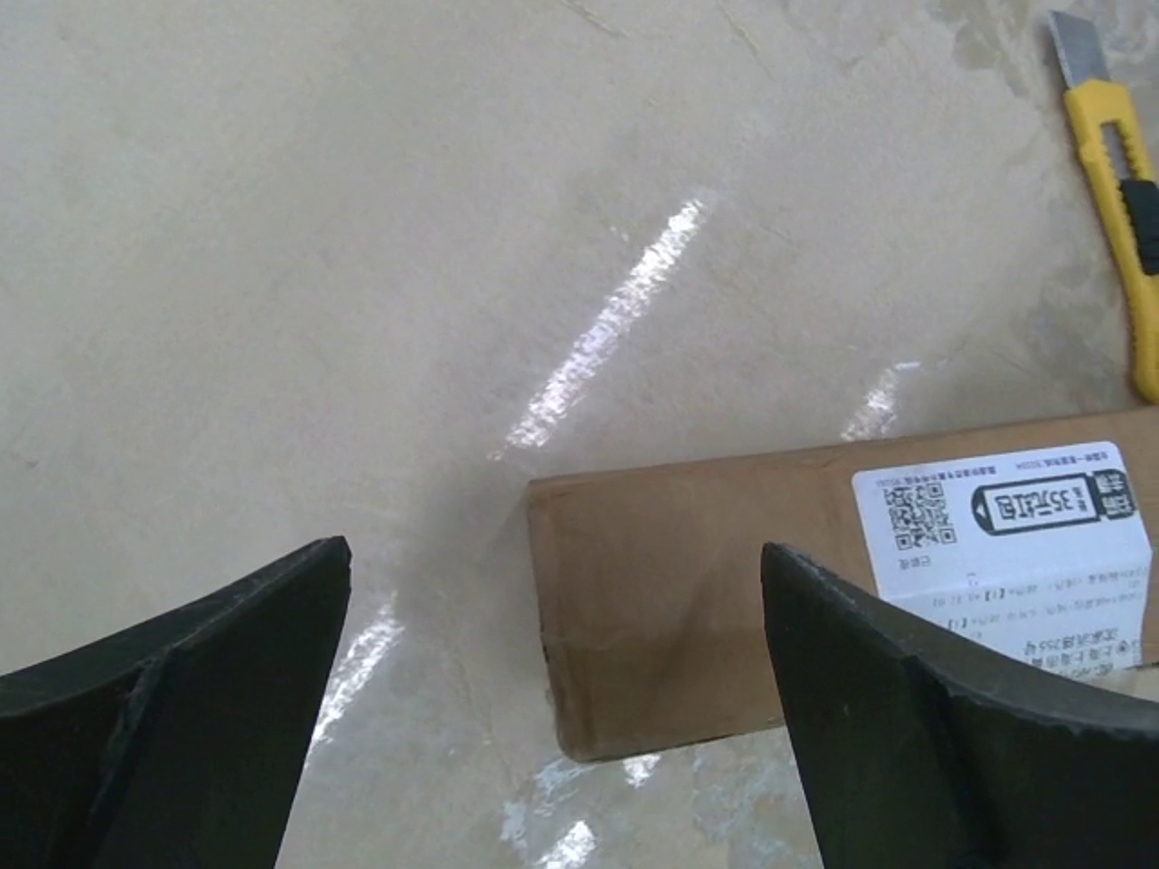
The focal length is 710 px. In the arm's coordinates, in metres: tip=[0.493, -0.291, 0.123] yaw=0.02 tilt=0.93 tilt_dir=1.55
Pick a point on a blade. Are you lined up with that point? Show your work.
Blade: at (1076, 37)
Where the gripper would land if lowered vertically: (551, 549)
Gap right in the image: about 0.203 m
Gap up in the image: about 0.191 m
Image right, in the arm's axes = (cos(yaw), sin(yaw)) = (cos(0.02), sin(0.02)) = (1.000, 0.020)
Image up, in the arm's axes = (-sin(yaw), cos(yaw)) = (-0.020, 1.000)
Move = gap right * image right + gap up * image up = 0.203 * (1.000, 0.020) + 0.191 * (-0.020, 1.000) = (0.199, 0.195) m
Target = tip + move = (0.493, -0.291) + (0.199, 0.195) = (0.692, -0.096) m
Distance to move = sqrt(0.199^2 + 0.195^2) = 0.279 m
Lined up (within 0.02 m)? 0.279 >= 0.02, so no
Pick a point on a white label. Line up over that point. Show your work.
White label: at (1020, 551)
Where the gripper would land if lowered vertically: (551, 549)
Gap right in the image: about 0.119 m
Gap up in the image: about -0.001 m
Image right, in the arm's axes = (cos(yaw), sin(yaw)) = (cos(0.02), sin(0.02)) = (1.000, 0.020)
Image up, in the arm's axes = (-sin(yaw), cos(yaw)) = (-0.020, 1.000)
Move = gap right * image right + gap up * image up = 0.119 * (1.000, 0.020) + (-0.001) * (-0.020, 1.000) = (0.119, 0.001) m
Target = tip + move = (0.493, -0.291) + (0.119, 0.001) = (0.612, -0.290) m
Distance to move = sqrt(0.119^2 + 0.001^2) = 0.119 m
Lined up before moving (within 0.02 m)? 0.119 >= 0.02, so no
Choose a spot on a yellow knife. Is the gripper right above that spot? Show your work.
Yellow knife: at (1105, 122)
Where the gripper would land if lowered vertically: (551, 549)
Gap right in the image: about 0.212 m
Gap up in the image: about 0.157 m
Image right, in the arm's axes = (cos(yaw), sin(yaw)) = (cos(0.02), sin(0.02)) = (1.000, 0.020)
Image up, in the arm's axes = (-sin(yaw), cos(yaw)) = (-0.020, 1.000)
Move = gap right * image right + gap up * image up = 0.212 * (1.000, 0.020) + 0.157 * (-0.020, 1.000) = (0.209, 0.161) m
Target = tip + move = (0.493, -0.291) + (0.209, 0.161) = (0.702, -0.130) m
Distance to move = sqrt(0.209^2 + 0.161^2) = 0.264 m
Lined up (within 0.02 m)? 0.264 >= 0.02, so no
